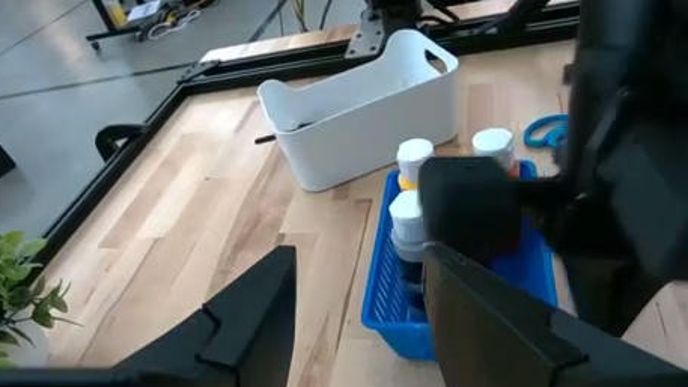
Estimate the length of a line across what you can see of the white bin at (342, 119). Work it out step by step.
True span ≈ 17.8 cm
Edge pixels: (279, 142), (453, 75)
Apparent span = √((453 - 279)² + (142 - 75)²) = 186 px
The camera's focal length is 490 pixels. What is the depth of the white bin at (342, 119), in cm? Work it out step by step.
Distance = focal length · true span / apparent span = 490 · 17.8 / 186 = 46.9 cm
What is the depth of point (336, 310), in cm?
38.4
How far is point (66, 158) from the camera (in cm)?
288.5
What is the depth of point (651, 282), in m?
0.228
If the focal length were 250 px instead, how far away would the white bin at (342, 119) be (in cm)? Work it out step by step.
Distance = focal length · true span / apparent span = 250 · 17.8 / 186 = 23.9 cm
